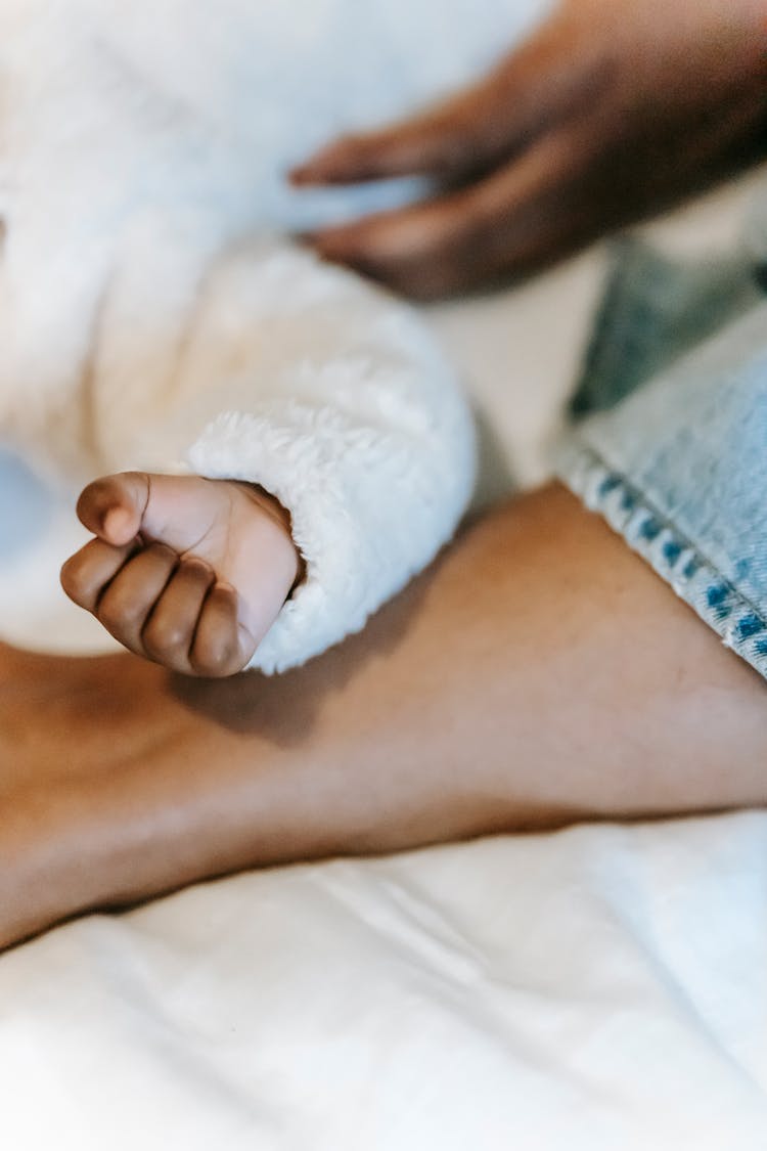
<question>Would a ruler show the white sleeve as wider than 3.3 centimeters?</question>
<answer>Yep</answer>
